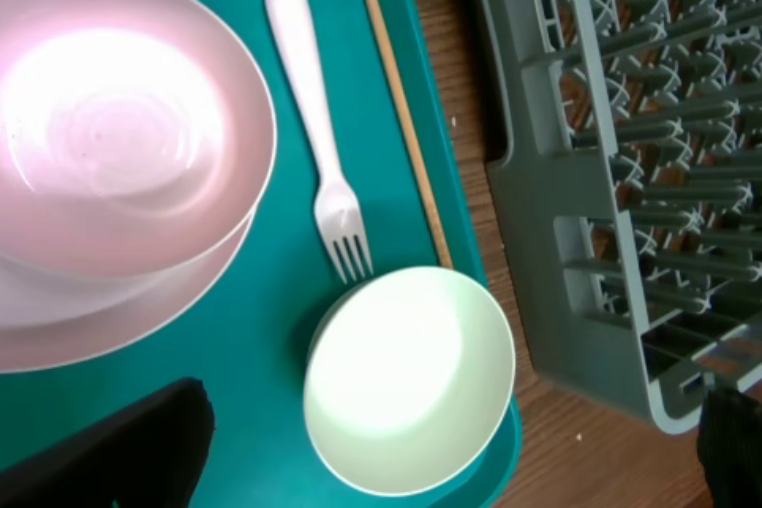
- Please check if the fingers are aligned to the fork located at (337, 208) within 0.037 m. Format: JSON
- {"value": false}
- What lateral and vertical jog brings the TCP onto the line toward the wooden stick, in m? Format: JSON Count left and down as positive.
- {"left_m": 0.042, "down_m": -0.038}
- Is the large grey plastic dishwasher rack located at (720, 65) located on the left relative to the gripper in this image? Format: JSON
- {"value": false}
- Ignoring left-right and up-down, how far ahead of the fingers along the approach axis is the large grey plastic dishwasher rack, in m? Format: JSON
- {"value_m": 0.320}
- Looking down the gripper's axis, how far ahead of the tips is the wooden stick, in m? Format: JSON
- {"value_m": 0.236}
